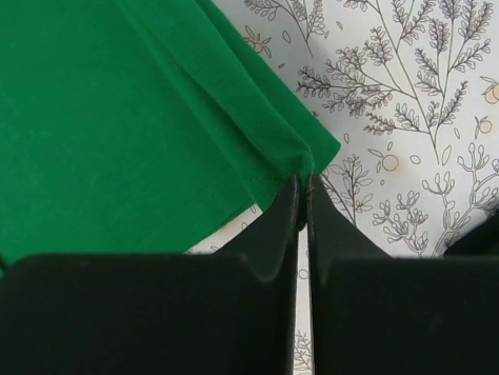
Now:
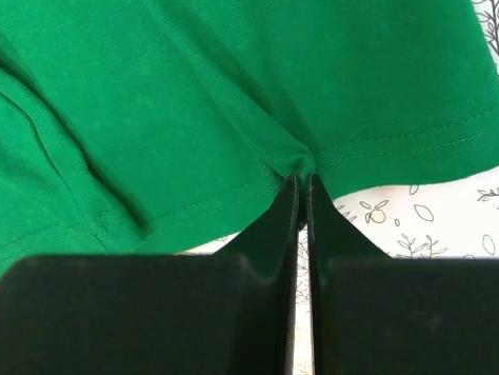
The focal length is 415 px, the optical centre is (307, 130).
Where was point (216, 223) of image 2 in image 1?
hidden
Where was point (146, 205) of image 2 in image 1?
hidden
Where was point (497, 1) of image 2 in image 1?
hidden
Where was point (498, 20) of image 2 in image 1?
hidden
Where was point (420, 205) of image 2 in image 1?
hidden
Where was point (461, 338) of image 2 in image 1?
on the gripper
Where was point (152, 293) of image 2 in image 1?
on the gripper
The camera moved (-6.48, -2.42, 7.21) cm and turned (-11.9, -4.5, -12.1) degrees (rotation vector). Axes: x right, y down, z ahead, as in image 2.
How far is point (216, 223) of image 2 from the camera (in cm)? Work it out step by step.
In image 1: hidden, so can't triangulate
Depth ≈ 18.0 cm
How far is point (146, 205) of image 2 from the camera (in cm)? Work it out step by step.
In image 1: hidden, so can't triangulate
Depth ≈ 17.9 cm
